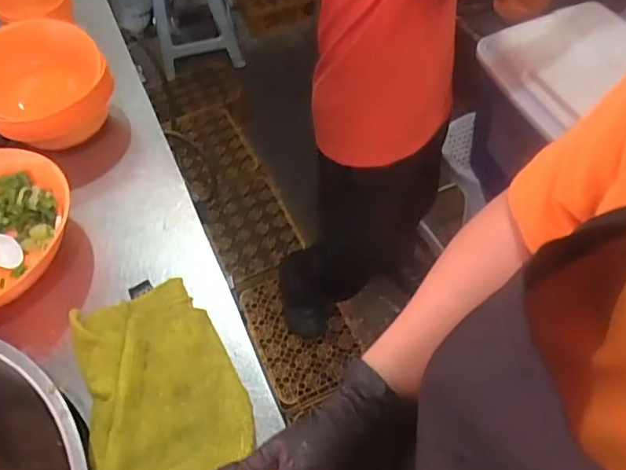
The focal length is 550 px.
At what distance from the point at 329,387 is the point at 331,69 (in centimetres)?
84.7

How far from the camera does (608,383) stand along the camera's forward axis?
0.719 feet

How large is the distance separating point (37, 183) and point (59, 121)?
0.089 meters

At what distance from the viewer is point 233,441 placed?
0.485 m

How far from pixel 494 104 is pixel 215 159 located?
1.108m

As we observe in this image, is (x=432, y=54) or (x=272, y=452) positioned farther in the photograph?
(x=432, y=54)

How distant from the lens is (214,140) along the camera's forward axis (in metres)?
2.257

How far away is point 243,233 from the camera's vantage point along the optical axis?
1838mm

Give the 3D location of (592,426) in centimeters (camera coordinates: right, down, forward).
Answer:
(11.0, 7.5, 21.8)

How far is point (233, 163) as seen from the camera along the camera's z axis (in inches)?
80.48

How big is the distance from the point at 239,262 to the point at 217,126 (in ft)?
2.365

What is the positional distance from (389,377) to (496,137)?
1.005 m

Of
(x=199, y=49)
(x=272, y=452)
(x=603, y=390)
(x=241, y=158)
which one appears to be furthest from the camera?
(x=199, y=49)

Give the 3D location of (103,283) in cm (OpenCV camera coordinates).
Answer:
(-23.4, 5.3, 62.1)

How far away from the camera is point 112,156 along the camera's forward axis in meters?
0.852

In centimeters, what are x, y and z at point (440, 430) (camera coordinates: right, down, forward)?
(6.2, 9.4, 27.0)

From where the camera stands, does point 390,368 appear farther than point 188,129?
No

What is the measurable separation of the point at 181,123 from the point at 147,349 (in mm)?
1877

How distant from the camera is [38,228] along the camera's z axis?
2.096ft

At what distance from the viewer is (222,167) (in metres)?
2.014

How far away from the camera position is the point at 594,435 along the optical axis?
216 mm

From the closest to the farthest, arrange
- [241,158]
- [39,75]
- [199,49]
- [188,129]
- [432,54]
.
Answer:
[39,75]
[432,54]
[241,158]
[188,129]
[199,49]

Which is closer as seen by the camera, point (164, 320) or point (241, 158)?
point (164, 320)
